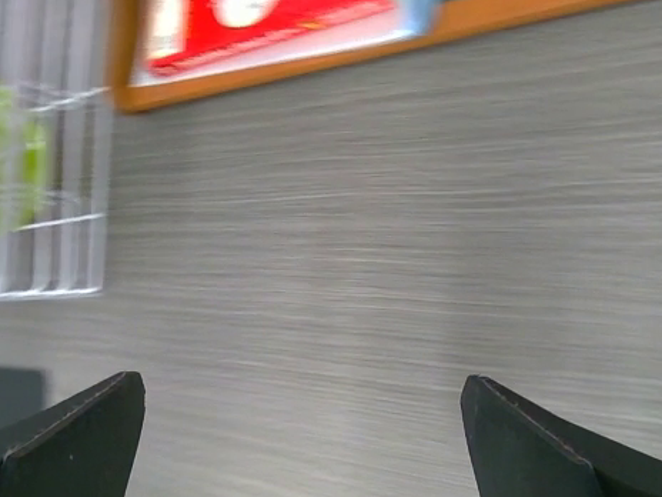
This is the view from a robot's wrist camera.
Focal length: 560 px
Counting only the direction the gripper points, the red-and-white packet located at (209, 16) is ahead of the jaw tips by 33 centimetres.
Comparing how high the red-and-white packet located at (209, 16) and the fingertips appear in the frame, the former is higher.
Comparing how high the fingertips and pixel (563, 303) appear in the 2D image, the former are lower.
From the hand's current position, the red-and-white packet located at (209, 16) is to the left.
